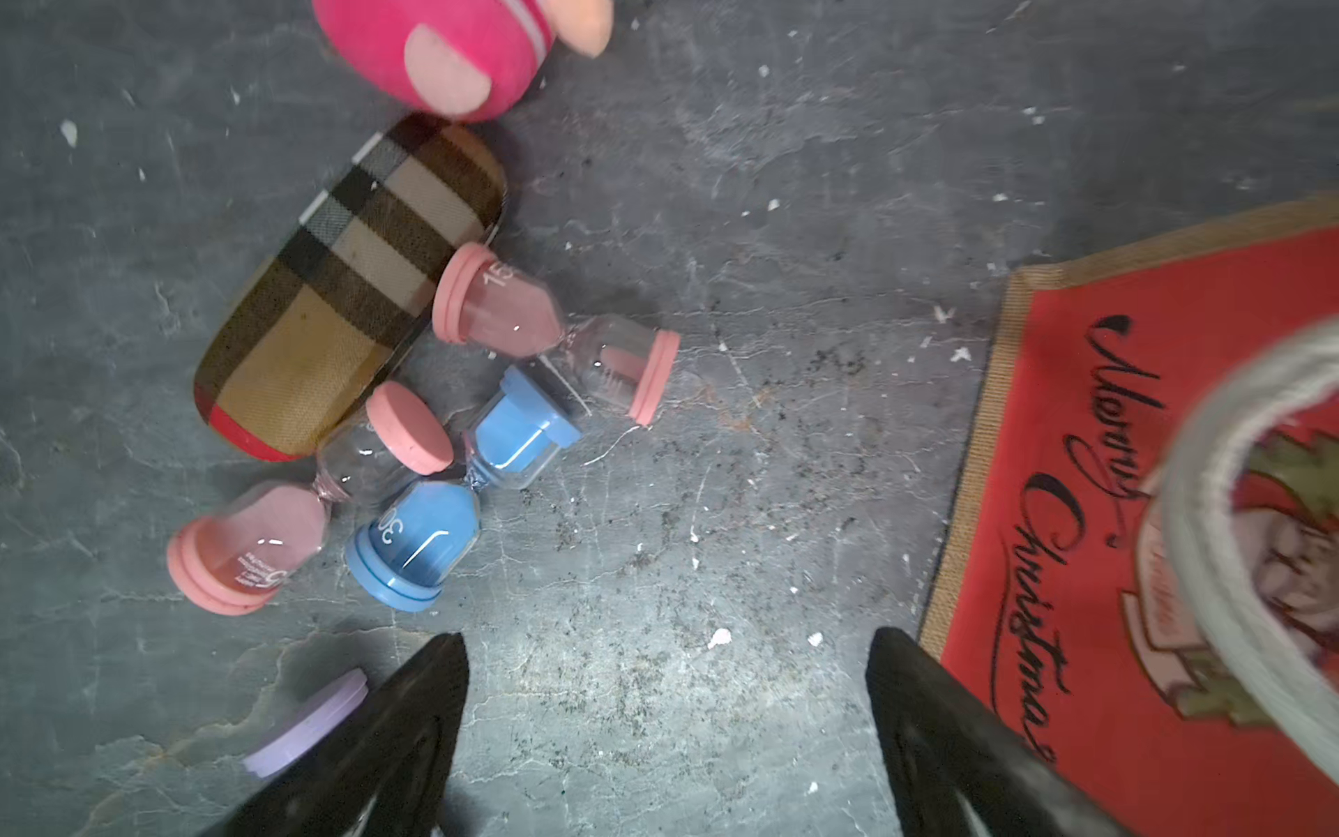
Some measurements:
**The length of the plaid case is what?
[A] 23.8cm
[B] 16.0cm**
B

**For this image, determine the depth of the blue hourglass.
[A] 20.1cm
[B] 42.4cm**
A

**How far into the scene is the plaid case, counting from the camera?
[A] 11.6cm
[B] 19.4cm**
B

